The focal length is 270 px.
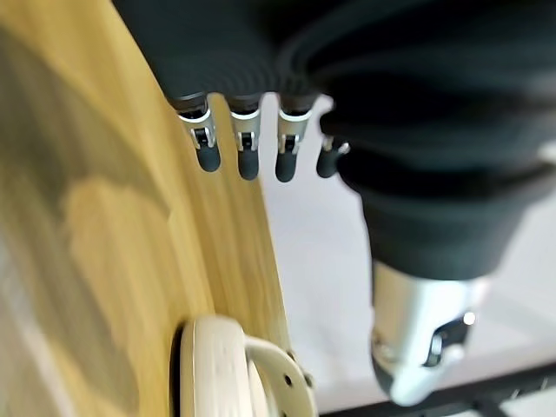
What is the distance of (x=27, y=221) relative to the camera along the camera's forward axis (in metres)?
0.094

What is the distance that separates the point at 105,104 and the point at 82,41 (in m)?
0.030

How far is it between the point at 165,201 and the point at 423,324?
18.5 cm

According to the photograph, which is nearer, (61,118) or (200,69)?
(200,69)

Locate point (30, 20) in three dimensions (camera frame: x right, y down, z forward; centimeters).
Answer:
(-9.9, -8.0, 10.1)

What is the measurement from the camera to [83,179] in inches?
4.89

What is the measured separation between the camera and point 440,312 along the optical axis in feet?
0.292

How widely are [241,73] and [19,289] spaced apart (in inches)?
3.93

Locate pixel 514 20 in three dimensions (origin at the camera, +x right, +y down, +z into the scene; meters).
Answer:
(0.030, -0.027, 0.034)

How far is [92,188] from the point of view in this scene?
12.9cm

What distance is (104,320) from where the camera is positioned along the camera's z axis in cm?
12.8

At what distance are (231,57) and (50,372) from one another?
0.400 ft

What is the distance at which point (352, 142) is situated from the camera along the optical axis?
0.063 meters

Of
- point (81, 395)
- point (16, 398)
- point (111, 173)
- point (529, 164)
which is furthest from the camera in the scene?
point (111, 173)

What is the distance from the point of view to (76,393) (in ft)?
0.347

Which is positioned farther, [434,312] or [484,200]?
[434,312]

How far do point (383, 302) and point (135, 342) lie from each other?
134mm

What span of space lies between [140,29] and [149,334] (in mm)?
162

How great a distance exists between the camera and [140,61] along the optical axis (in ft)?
0.613

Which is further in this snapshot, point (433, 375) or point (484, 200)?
point (433, 375)

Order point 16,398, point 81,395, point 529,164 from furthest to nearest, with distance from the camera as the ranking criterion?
point 81,395
point 16,398
point 529,164

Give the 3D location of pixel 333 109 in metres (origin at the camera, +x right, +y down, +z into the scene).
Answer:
(0.012, -0.028, 0.065)

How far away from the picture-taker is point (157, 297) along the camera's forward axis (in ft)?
0.582
